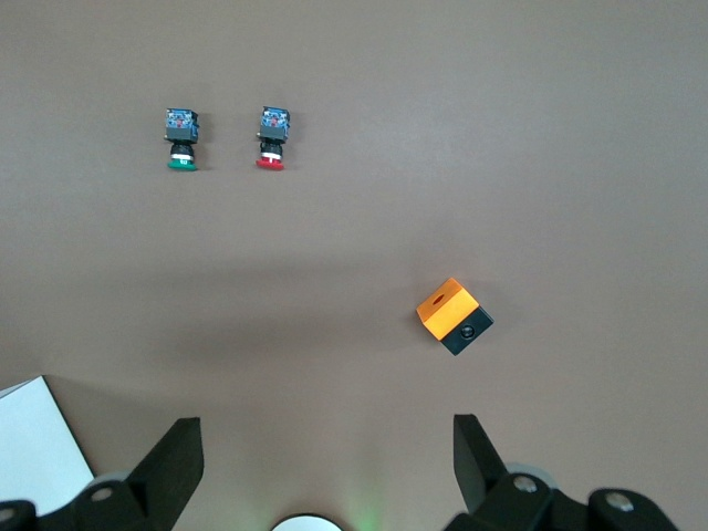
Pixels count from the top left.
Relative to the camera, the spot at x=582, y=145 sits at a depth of 60 cm.
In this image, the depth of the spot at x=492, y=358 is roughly 66 cm.
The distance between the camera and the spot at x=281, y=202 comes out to 62 cm.
